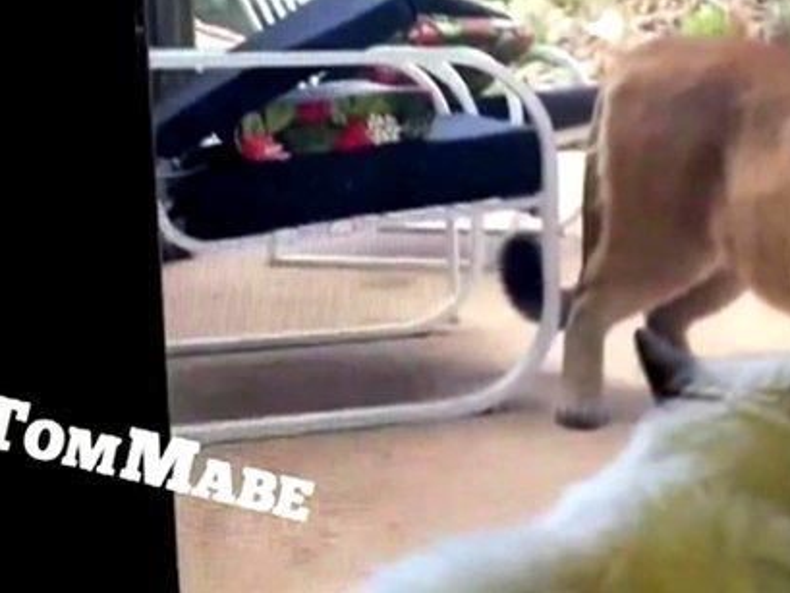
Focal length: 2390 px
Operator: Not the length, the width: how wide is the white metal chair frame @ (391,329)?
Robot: 1.9 ft.
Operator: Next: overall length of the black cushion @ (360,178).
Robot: 1.8 ft.
